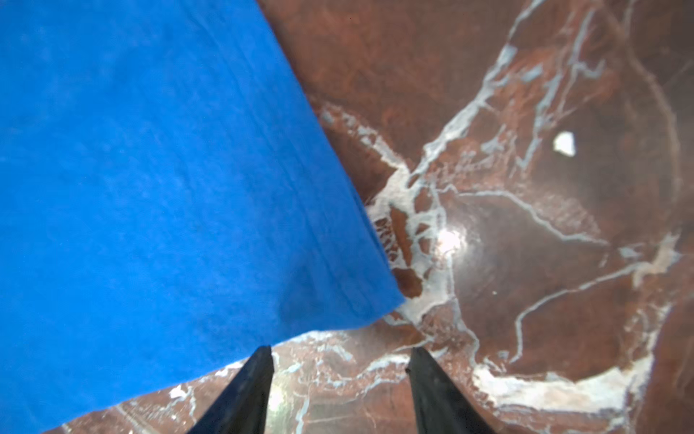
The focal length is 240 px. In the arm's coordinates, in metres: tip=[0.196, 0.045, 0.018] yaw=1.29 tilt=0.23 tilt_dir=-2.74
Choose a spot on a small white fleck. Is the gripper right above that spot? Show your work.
Small white fleck: at (565, 142)
Spot straight below the gripper: (339, 335)
Gap right in the image ≈ 0.070 m
Gap up in the image ≈ 0.075 m
Image right, in the arm's axes = (cos(yaw), sin(yaw)) = (cos(1.29), sin(1.29)) = (0.277, 0.961)
Image up, in the arm's axes = (-sin(yaw), cos(yaw)) = (-0.961, 0.277)
Move = gap right * image right + gap up * image up = 0.070 * (0.277, 0.961) + 0.075 * (-0.961, 0.277) = (-0.053, 0.088) m
Target = tip + move = (0.196, 0.045) + (-0.053, 0.088) = (0.143, 0.133) m
Distance to move = sqrt((-0.053)^2 + 0.088^2) = 0.103 m
Lined up (within 0.02 m)? 0.103 >= 0.02, so no
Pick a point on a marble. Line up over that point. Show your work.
Marble: at (538, 241)
Spot straight below the gripper: (339, 335)
Gap right in the image ≈ 0.070 m
Gap up in the image ≈ 0.044 m
Image right, in the arm's axes = (cos(yaw), sin(yaw)) = (cos(1.29), sin(1.29)) = (0.277, 0.961)
Image up, in the arm's axes = (-sin(yaw), cos(yaw)) = (-0.961, 0.277)
Move = gap right * image right + gap up * image up = 0.070 * (0.277, 0.961) + 0.044 * (-0.961, 0.277) = (-0.023, 0.079) m
Target = tip + move = (0.196, 0.045) + (-0.023, 0.079) = (0.173, 0.124) m
Distance to move = sqrt((-0.023)^2 + 0.079^2) = 0.082 m
Lined up before moving (within 0.02 m)? 0.082 >= 0.02, so no
